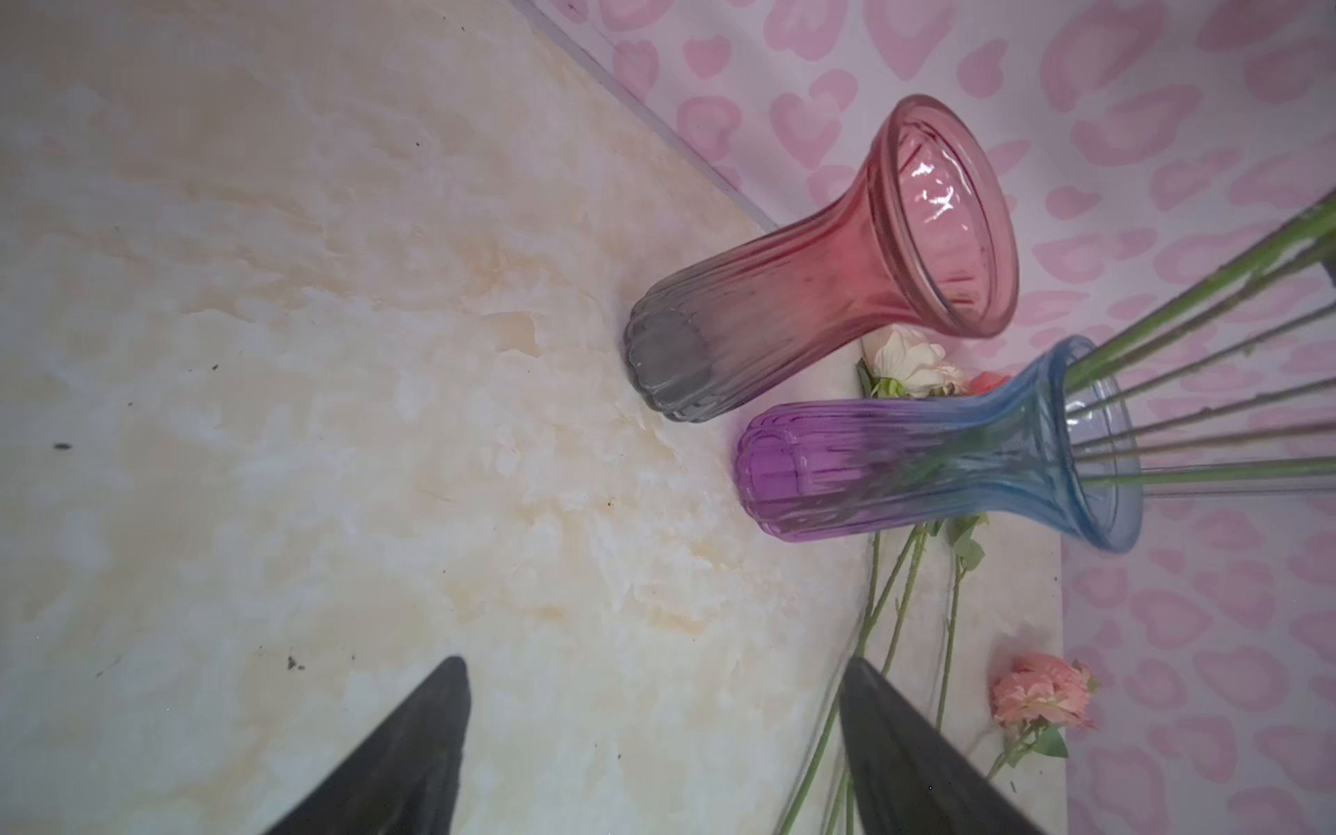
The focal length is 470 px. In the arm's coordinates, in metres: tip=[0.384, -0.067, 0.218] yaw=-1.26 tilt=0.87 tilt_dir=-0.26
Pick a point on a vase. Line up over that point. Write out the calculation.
Vase: pixel (907, 253)
Going straight down, the gripper lands at: (446, 591)
Offset right in the image: about 0.112 m
Offset up in the image: about 0.125 m
Image right, in the arm's axes = (cos(yaw), sin(yaw)) = (cos(-1.26), sin(-1.26)) = (0.306, -0.952)
Image up, in the arm's axes = (-sin(yaw), cos(yaw)) = (0.952, 0.306)
Move = offset right * image right + offset up * image up = 0.112 * (0.306, -0.952) + 0.125 * (0.952, 0.306) = (0.153, -0.068) m
New position = tip + move = (0.384, -0.067) + (0.153, -0.068) = (0.537, -0.135) m
Distance to move = sqrt(0.153^2 + (-0.068)^2) = 0.167 m
Already lined up (within 0.02 m)? 0.167 >= 0.02, so no
